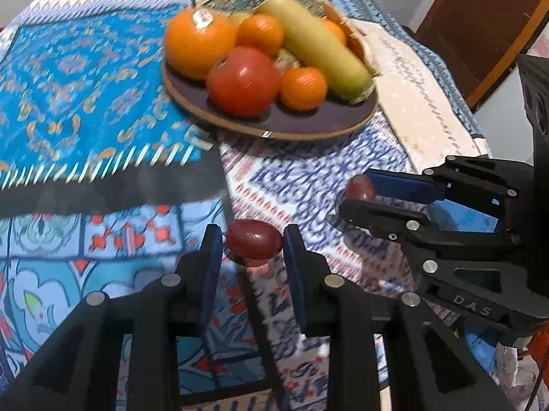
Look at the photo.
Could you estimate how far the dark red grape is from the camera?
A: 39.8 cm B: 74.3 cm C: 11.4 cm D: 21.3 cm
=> C: 11.4 cm
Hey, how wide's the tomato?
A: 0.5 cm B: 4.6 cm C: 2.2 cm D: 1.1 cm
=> B: 4.6 cm
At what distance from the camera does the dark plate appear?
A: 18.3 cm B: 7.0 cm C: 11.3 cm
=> A: 18.3 cm
